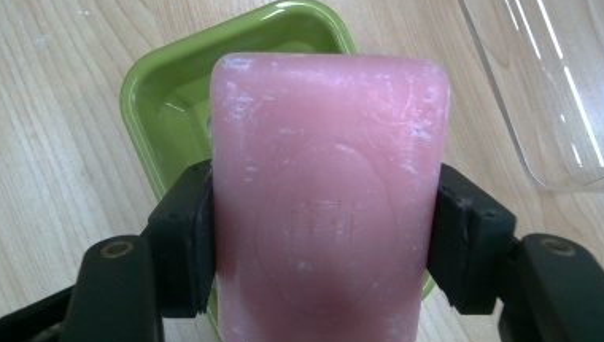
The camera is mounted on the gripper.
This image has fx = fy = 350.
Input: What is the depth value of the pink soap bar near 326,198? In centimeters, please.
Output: 7
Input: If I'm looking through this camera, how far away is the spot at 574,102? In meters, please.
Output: 0.18
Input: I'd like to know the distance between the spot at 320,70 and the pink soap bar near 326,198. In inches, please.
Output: 1
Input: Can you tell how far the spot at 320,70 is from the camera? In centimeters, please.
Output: 7
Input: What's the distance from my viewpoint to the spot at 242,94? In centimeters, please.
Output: 7
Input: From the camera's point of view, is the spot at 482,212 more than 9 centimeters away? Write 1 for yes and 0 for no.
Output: 0
